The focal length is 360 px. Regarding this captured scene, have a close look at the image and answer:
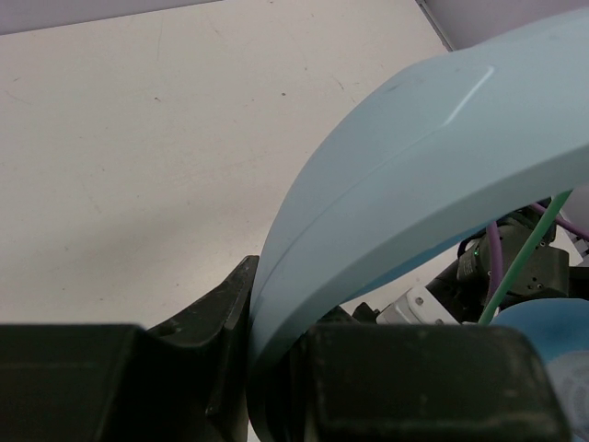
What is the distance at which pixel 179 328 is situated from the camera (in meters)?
0.08

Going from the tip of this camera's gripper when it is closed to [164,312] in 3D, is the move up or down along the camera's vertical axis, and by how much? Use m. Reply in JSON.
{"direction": "down", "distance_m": 0.098}

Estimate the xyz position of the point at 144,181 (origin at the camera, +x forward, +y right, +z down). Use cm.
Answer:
(51.7, -20.6, -6.1)

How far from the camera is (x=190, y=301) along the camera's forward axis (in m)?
0.48

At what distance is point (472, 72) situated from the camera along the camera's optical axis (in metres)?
0.06

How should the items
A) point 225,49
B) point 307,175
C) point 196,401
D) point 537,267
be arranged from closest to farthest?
point 196,401, point 307,175, point 537,267, point 225,49

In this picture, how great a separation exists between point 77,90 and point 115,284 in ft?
0.98

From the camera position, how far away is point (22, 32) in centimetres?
54.4

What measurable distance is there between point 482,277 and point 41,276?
0.49 metres

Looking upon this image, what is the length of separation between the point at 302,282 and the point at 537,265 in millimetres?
276

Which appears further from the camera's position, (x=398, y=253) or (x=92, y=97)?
(x=92, y=97)

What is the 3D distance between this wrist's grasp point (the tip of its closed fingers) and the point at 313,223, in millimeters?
80

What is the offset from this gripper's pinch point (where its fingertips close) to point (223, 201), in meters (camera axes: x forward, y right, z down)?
(0.385, -0.090, -0.051)

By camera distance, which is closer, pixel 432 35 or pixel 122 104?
pixel 122 104

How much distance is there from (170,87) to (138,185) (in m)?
0.18

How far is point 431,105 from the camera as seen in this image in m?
0.07

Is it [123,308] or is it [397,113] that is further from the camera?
[123,308]

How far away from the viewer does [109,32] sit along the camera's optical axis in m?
0.58

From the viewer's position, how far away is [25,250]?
1.495ft

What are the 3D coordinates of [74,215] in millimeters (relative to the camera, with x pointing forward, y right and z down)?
(481, -287, -13)

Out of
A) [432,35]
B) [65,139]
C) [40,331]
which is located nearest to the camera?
[40,331]

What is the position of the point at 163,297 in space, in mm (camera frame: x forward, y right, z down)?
(476, -164, 97)

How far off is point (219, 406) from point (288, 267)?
0.03m

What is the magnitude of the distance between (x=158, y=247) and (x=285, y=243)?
0.45m

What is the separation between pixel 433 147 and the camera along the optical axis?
0.06m

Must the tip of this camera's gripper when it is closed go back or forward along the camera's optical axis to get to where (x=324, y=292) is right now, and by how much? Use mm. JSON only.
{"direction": "back", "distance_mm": 83}

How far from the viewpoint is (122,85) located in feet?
1.82
